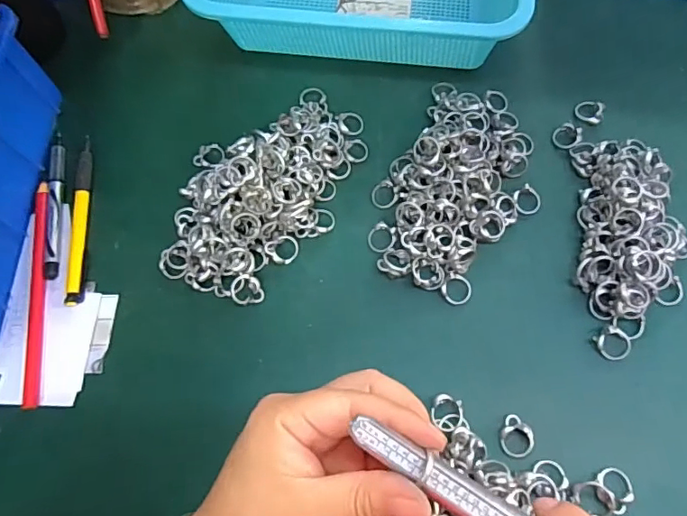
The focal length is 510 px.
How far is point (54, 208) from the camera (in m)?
0.384
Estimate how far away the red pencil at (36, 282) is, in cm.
36.0
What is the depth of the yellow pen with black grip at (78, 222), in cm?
38.4
